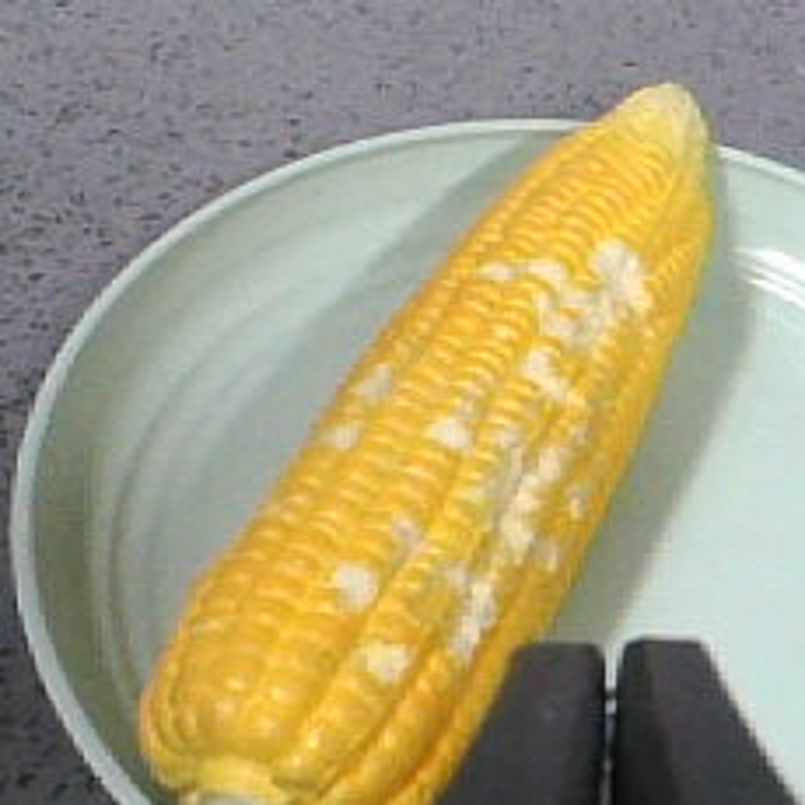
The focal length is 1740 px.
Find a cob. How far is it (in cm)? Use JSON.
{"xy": [330, 670], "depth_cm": 24.7}
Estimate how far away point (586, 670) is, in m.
0.112
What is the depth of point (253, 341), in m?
0.327
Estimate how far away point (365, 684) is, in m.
0.247
